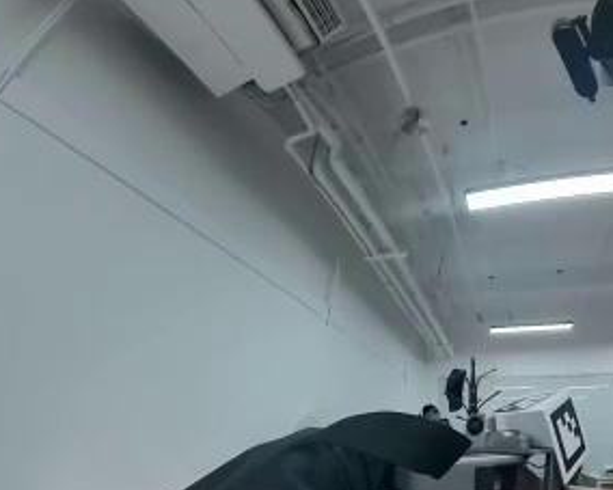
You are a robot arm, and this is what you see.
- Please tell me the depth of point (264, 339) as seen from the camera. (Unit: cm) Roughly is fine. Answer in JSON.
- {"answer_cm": 208}
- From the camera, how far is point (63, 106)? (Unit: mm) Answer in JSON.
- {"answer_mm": 1273}
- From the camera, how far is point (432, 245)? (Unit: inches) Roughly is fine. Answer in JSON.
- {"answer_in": 167}
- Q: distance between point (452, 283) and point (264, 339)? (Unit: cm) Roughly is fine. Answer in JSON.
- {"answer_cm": 391}
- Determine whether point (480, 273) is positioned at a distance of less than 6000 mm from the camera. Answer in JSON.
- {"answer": true}
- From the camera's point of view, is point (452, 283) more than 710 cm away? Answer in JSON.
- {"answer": false}
